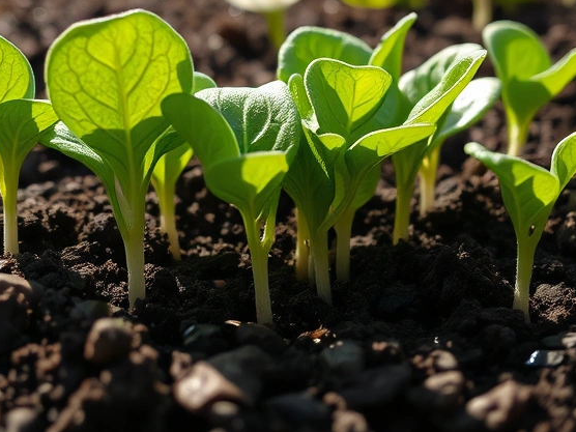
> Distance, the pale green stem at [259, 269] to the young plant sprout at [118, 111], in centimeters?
6.2 cm
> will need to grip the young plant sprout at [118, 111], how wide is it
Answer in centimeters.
3.7 cm
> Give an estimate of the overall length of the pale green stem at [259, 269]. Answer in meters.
0.031 m
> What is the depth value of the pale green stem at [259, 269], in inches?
15.6 in
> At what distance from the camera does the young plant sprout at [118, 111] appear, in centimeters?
38.1 cm
